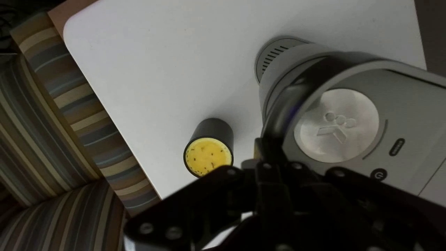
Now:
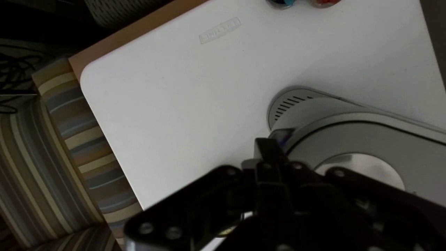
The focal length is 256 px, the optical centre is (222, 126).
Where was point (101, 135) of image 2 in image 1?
[91, 92]
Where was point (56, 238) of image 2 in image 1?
[55, 195]
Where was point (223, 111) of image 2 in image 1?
[211, 63]
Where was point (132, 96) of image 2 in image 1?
[119, 50]
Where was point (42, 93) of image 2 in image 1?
[24, 51]
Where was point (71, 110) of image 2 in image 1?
[56, 68]
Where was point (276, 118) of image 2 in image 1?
[264, 68]
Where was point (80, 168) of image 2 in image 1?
[72, 126]
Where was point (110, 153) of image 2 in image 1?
[102, 110]
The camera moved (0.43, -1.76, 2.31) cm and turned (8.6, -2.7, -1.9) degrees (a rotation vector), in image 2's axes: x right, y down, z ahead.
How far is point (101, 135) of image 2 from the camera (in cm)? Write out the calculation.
Same point in image 1: (91, 92)
Lens distortion: small
Without the rotation = (91, 92) rotated by (-8.6, 2.7, 1.9) degrees = (108, 127)
Parallax in y = 127 − 135 = -8 px, too small to triangulate
Depth ≈ 59.5 cm
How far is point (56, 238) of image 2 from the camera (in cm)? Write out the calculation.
Same point in image 1: (55, 195)
Lens distortion: small
Without the rotation = (55, 195) rotated by (-8.6, 2.7, 1.9) degrees = (61, 230)
Parallax in y = 230 − 238 = -8 px, too small to triangulate
Depth ≈ 93.7 cm
